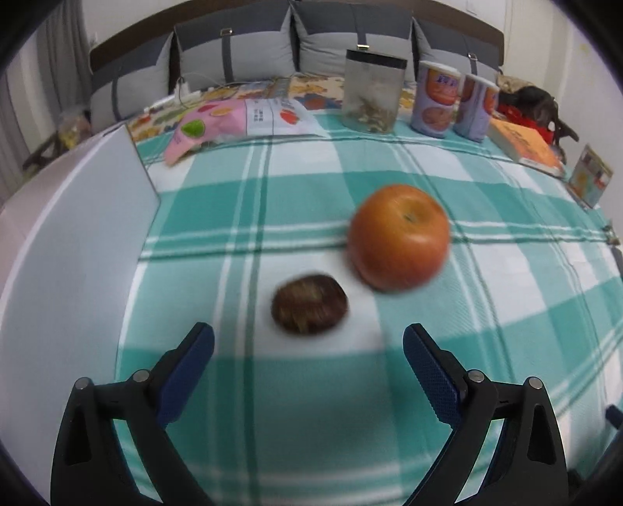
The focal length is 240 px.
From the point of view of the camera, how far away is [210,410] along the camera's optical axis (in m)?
0.11

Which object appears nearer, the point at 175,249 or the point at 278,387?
the point at 278,387

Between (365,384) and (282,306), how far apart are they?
65 millimetres

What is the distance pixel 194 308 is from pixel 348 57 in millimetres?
334

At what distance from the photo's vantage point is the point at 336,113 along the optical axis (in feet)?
1.12

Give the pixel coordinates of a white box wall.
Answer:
(70,241)

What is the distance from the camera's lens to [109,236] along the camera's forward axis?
0.14m

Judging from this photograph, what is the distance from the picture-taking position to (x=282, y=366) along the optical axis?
12.7 cm

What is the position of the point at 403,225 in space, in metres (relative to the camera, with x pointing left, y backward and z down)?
(-0.051, -0.122, -0.017)

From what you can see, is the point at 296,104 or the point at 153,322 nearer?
the point at 153,322

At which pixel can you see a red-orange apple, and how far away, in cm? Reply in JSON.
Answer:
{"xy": [399, 237], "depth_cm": 12.1}

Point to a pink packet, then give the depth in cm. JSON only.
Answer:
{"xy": [218, 124], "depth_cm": 25.5}

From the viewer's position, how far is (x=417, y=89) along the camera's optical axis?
0.877 ft

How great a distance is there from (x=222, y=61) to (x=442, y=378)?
3.871ft

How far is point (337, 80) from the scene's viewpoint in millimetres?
782

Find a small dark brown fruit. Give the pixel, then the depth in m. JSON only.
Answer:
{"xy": [309, 303], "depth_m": 0.125}

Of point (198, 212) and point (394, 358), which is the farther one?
point (198, 212)

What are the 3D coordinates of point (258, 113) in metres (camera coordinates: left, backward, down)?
(0.063, -0.262, -0.183)

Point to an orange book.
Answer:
[521, 146]

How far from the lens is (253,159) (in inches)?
10.10

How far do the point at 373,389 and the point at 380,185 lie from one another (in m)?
0.18

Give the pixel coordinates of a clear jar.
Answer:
(372, 93)

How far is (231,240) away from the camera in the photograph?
18.4 centimetres
